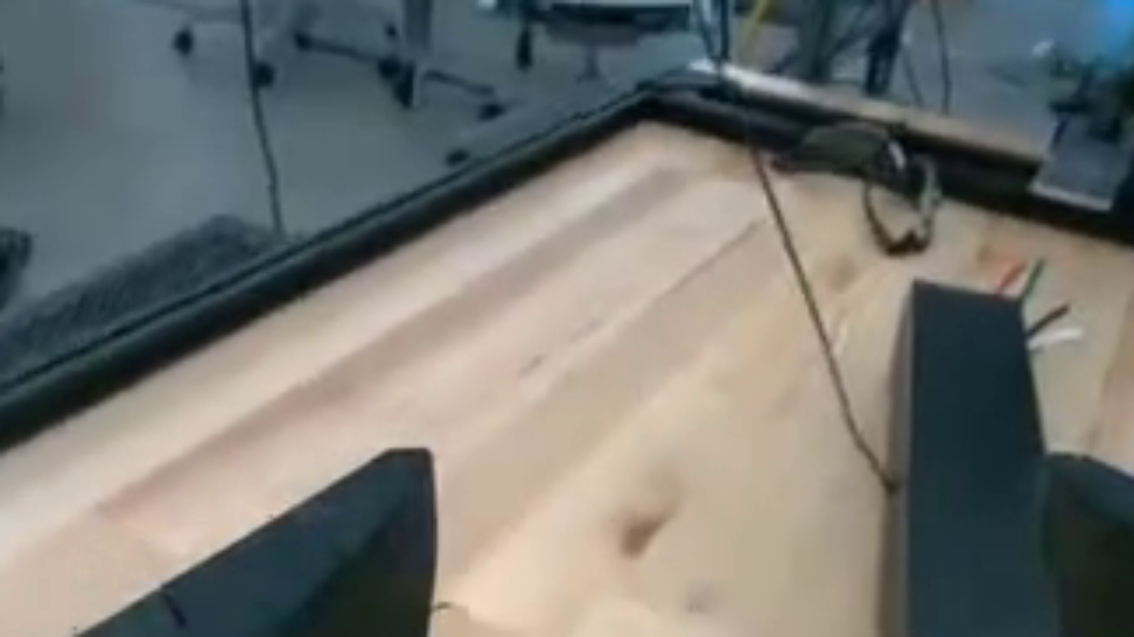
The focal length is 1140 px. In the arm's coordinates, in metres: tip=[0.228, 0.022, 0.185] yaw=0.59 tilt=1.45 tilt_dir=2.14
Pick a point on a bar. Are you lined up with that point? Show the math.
Bar: pixel (971, 558)
Where the gripper would land, going straight down: below the image
Error right in the image ≈ 0.107 m
Error up in the image ≈ 0.193 m
Image right, in the arm's axes = (cos(yaw), sin(yaw)) = (cos(0.59), sin(0.59)) = (0.831, 0.556)
Image up, in the arm's axes = (-sin(yaw), cos(yaw)) = (-0.556, 0.831)
Move = error right * image right + error up * image up = 0.107 * (0.831, 0.556) + 0.193 * (-0.556, 0.831) = (-0.018, 0.220) m
Target = tip + move = (0.228, 0.022) + (-0.018, 0.220) = (0.210, 0.242) m
Distance to move = sqrt((-0.018)^2 + 0.220^2) = 0.221 m
Lined up (within 0.02 m)? 0.221 >= 0.02, so no
